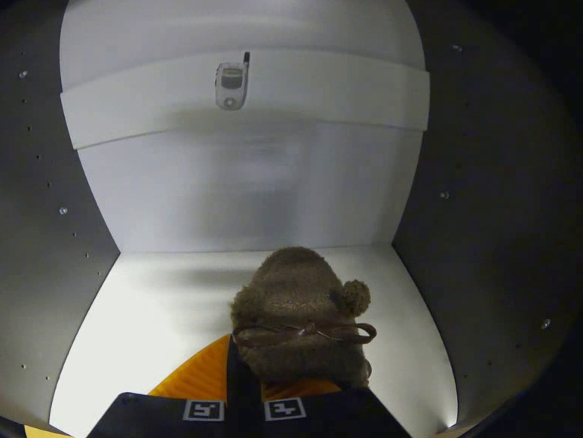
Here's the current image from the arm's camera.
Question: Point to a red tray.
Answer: not found

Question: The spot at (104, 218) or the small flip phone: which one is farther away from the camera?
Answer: spot at (104, 218)

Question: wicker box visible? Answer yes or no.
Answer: no

